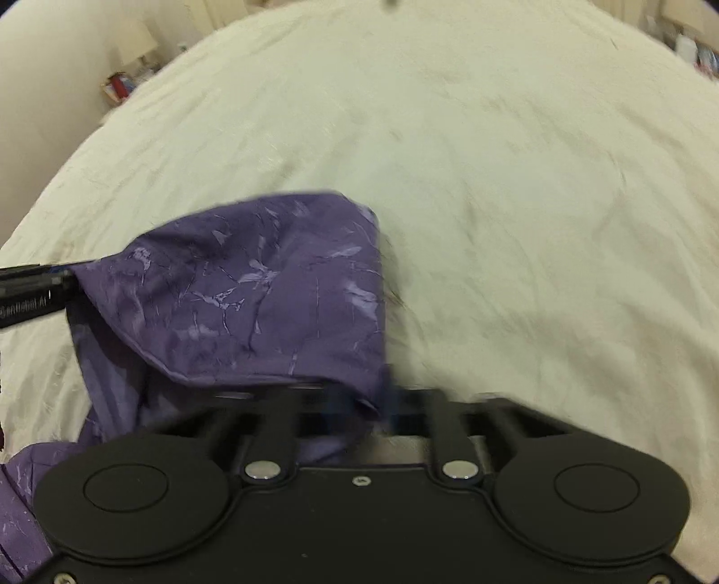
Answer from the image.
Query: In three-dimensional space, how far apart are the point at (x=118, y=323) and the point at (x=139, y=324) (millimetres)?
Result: 15 millimetres
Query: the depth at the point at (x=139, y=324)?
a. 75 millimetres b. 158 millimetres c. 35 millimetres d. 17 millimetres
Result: b.
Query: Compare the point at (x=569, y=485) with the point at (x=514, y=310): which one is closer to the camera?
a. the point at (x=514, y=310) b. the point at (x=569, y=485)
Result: b.
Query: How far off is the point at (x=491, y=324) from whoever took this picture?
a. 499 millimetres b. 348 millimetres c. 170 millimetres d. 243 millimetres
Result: c.
